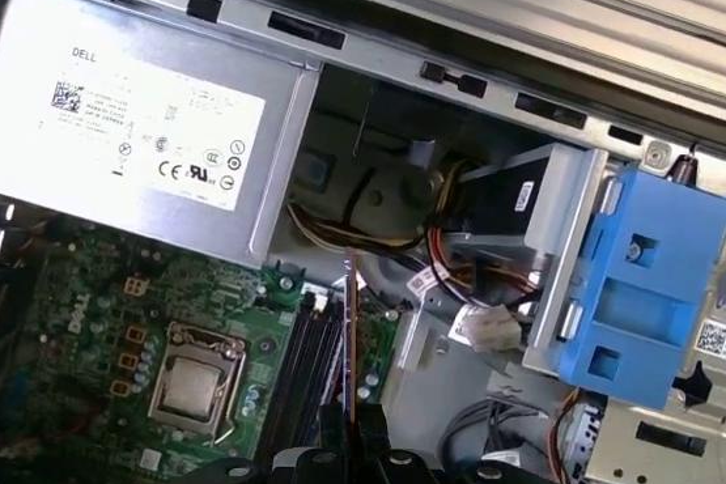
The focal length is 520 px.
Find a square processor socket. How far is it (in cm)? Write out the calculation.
Location: (202, 364)
Edge pixels: (185, 430), (210, 331)
Size in pixels = √((210 - 185)² + (430 - 331)²) = 102 px
Real size ≈ 6.7 cm
Depth = focal length · real size / size in pixels = 520 · 6.7 / 102 = 34.2 cm
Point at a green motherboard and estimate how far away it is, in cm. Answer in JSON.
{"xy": [97, 423], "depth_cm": 33.8}
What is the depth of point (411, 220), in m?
0.349
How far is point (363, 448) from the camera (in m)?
0.131
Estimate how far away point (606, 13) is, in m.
0.175
